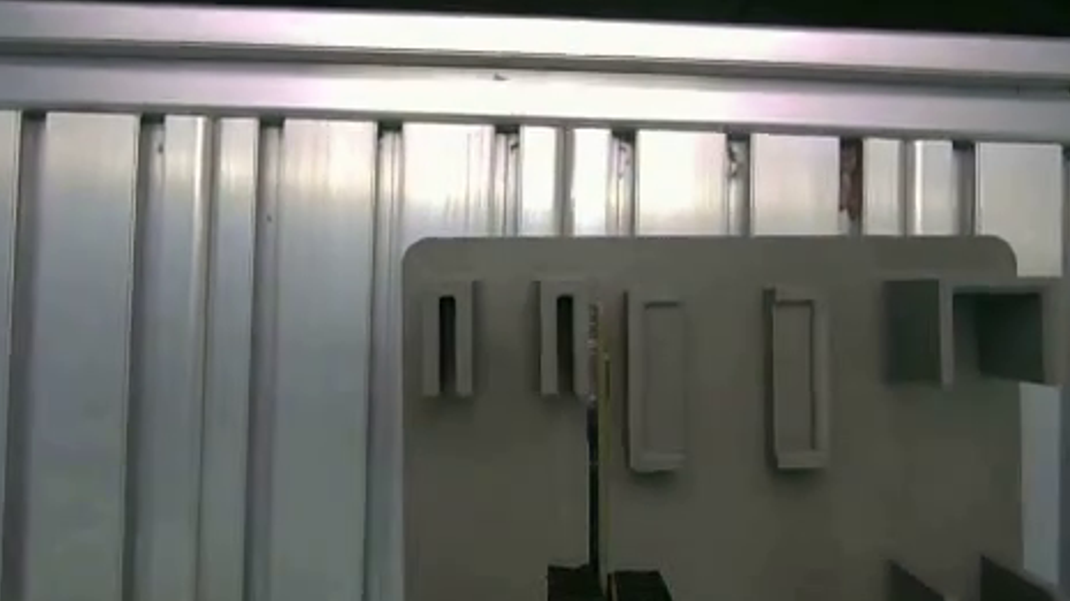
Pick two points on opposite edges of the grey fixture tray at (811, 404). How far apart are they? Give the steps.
True size ≈ 20.6 cm
Edge pixels: (406, 473), (1020, 473)
Apparent size = 1020 − 406 = 614 px
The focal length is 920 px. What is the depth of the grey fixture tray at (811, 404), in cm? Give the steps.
Depth = focal length × true size ÷ apparent size = 920 × 20.6 ÷ 614 = 30.9 cm
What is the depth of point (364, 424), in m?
0.30
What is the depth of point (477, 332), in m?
0.30
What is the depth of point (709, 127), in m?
0.32
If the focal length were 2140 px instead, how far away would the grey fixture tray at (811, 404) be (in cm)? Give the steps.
Depth = focal length × true size ÷ apparent size = 2140 × 20.6 ÷ 614 = 71.8 cm
